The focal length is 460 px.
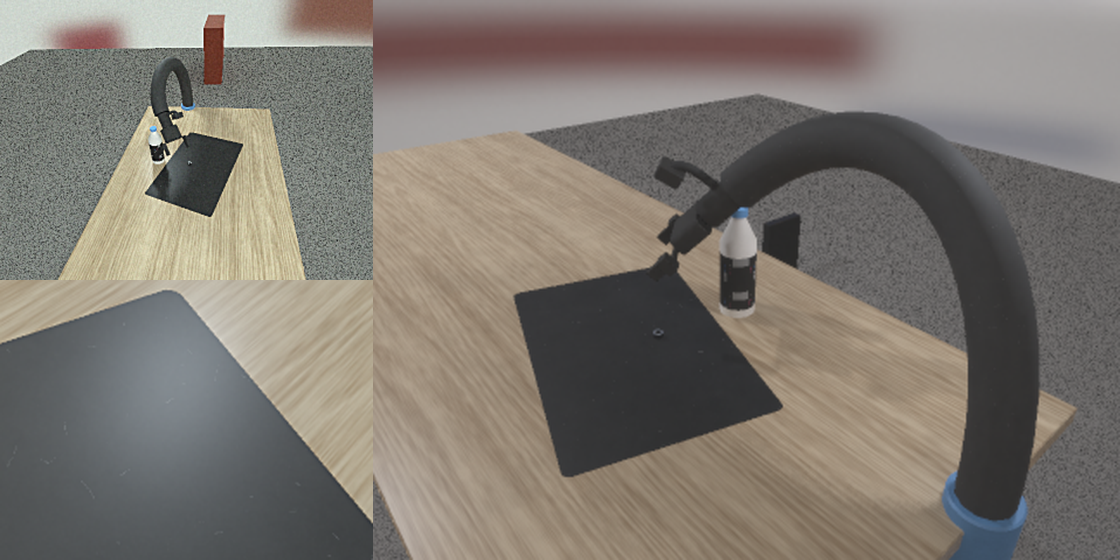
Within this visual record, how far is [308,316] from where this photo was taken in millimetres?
417

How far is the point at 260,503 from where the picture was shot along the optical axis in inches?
12.04

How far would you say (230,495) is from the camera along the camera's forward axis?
0.995ft

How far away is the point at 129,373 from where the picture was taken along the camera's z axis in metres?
0.338
